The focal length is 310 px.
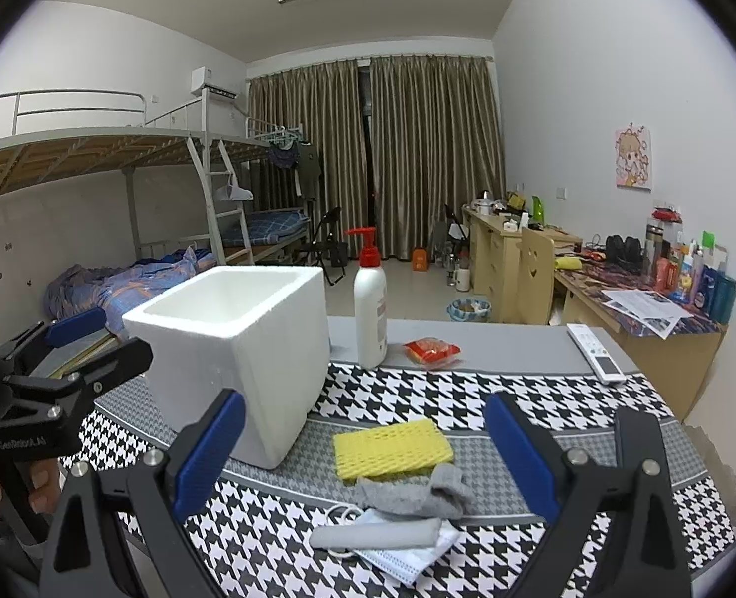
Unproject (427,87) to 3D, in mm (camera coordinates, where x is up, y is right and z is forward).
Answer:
(2595, 734, 3035)

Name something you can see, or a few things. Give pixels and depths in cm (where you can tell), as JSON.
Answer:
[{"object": "white remote", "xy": [595, 351], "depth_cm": 39.5}, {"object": "pump bottle", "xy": [370, 311], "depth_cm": 40.3}, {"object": "pale blue face mask", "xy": [404, 555], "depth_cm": 15.0}, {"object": "grey sock", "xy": [414, 493]}, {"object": "red snack packet", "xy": [432, 351], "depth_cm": 43.2}, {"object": "yellow mesh sponge", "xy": [392, 449]}]

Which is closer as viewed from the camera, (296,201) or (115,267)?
(115,267)

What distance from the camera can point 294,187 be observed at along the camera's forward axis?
3.76 m

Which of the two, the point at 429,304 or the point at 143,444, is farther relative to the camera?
the point at 429,304

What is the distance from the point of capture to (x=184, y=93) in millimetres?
2298

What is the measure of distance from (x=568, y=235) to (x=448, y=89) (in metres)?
2.58

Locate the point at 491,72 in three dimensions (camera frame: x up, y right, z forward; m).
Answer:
(2.861, 1.560, 2.821)

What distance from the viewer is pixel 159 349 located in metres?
0.23

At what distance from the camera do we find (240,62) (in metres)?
3.05

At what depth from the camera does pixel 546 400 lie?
0.34 meters

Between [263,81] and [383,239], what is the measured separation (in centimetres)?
287.1

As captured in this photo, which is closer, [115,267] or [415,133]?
[115,267]

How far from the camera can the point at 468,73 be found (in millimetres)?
2877

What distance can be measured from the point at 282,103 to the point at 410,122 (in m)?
1.74

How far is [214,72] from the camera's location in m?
2.64

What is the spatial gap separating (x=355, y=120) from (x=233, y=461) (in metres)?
3.91

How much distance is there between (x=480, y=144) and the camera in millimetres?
3193
